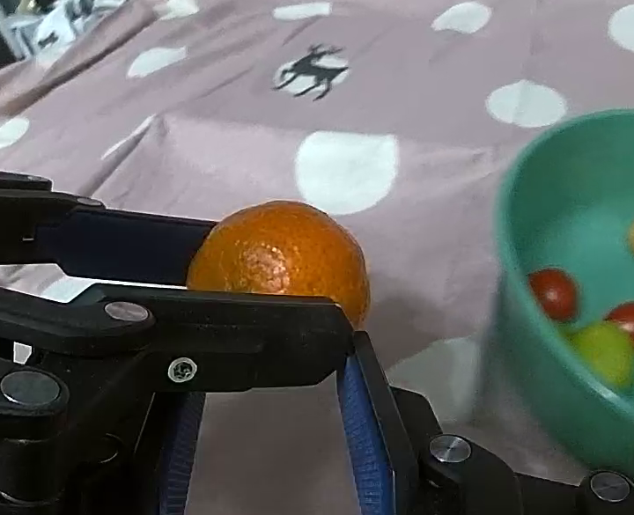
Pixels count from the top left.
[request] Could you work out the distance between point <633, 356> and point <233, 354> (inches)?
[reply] They're about 7.7 inches apart.
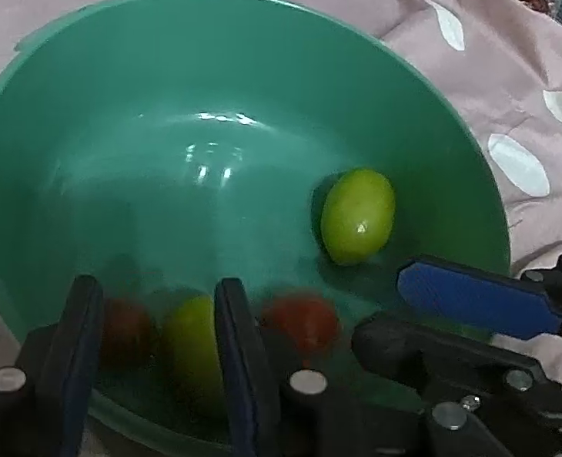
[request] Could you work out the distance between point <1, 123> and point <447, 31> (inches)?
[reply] They're about 17.7 inches apart.
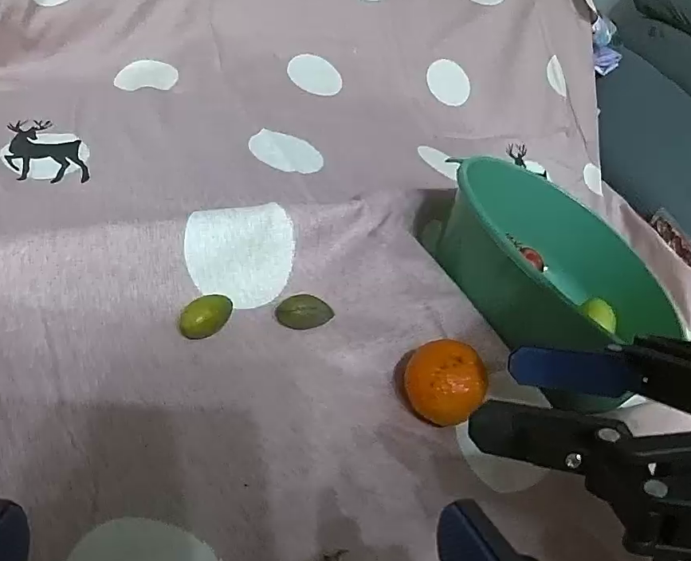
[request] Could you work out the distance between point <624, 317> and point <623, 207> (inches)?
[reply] They're about 18.1 inches apart.
